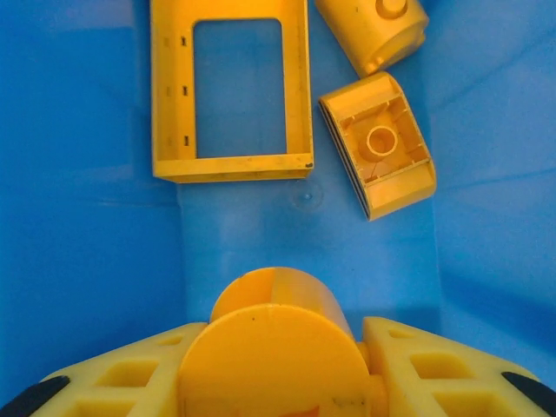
distance from camera to the point at (90, 52): 4.0 inches
depth at the point at (484, 199): 4.9 inches
the point at (75, 230) camera distance: 3.5 inches
camera distance difference the point at (281, 89) vs the point at (235, 162): 1.3 inches
